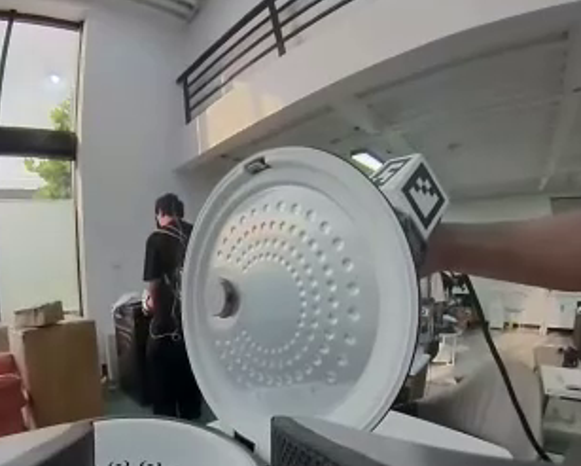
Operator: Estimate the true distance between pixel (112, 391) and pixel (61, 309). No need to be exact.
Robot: around 1.3 meters
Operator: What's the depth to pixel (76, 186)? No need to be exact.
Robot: around 2.6 meters
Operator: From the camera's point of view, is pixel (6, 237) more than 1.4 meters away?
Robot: yes
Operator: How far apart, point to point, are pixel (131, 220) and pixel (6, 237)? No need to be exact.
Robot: around 1.4 meters
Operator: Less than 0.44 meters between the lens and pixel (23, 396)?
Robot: no
